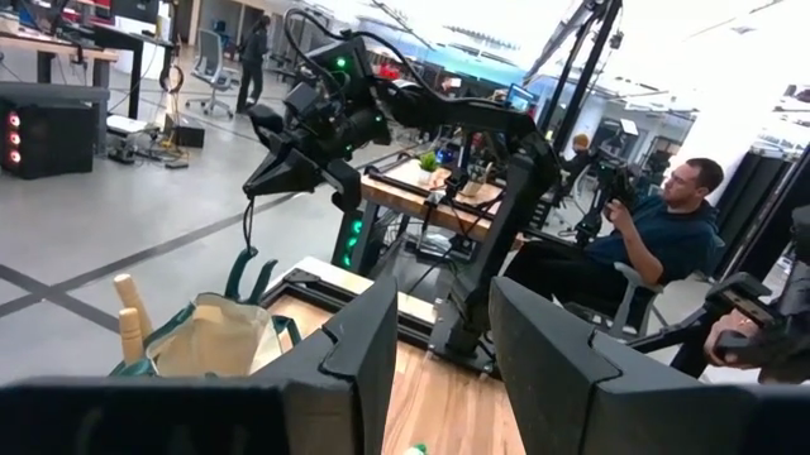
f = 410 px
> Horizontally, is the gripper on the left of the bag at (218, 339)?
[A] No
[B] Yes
[A]
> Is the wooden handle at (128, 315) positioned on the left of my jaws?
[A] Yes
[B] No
[A]
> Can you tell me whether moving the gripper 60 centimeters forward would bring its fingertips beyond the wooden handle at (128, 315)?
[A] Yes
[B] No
[A]
